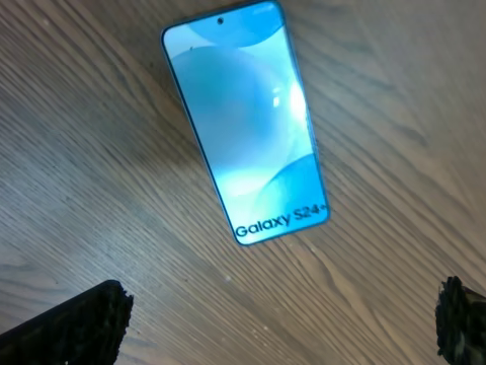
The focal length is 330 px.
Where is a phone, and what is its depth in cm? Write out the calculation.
Pixel: (229, 51)
Opposite edges: (196, 139), (307, 106)
Size in the image = sqrt((307 - 196)**2 + (139 - 106)**2) = 116 px
Real size ~ 7.5 cm
Distance = focal length * real size / size in the image = 330 * 7.5 / 116 = 21.3 cm
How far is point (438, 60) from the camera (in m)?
0.229
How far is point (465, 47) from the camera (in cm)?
22.9
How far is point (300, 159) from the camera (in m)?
0.229
